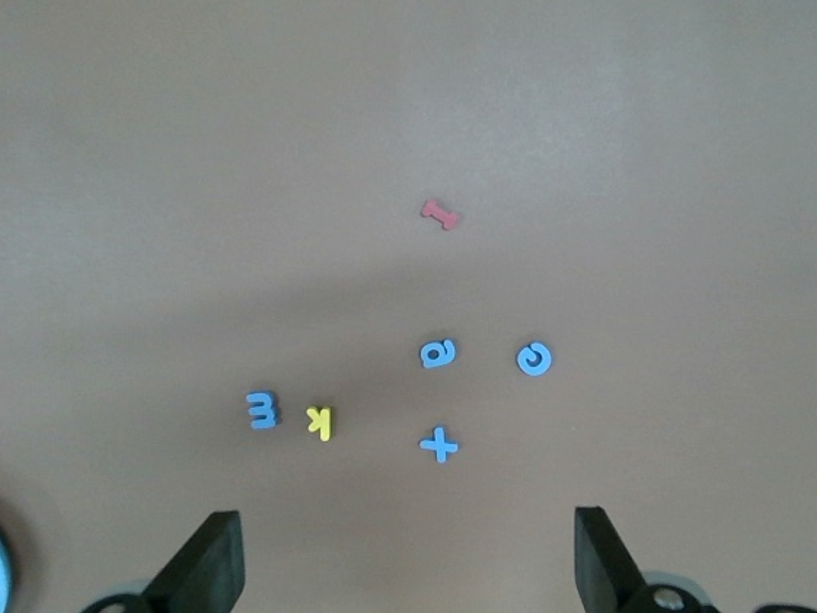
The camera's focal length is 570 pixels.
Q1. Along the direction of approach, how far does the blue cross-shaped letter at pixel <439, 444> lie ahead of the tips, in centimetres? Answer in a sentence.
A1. Only counting the approach direction, the blue cross-shaped letter at pixel <439, 444> is forward of the fingertip plane by 39.9cm.

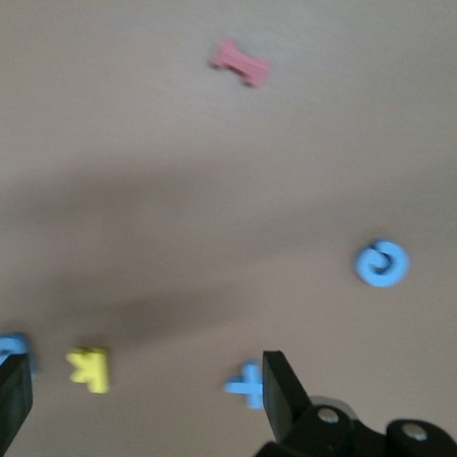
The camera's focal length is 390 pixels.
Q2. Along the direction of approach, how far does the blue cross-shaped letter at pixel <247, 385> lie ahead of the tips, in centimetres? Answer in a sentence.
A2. Only counting the approach direction, the blue cross-shaped letter at pixel <247, 385> is forward of the fingertip plane by 11.4cm.

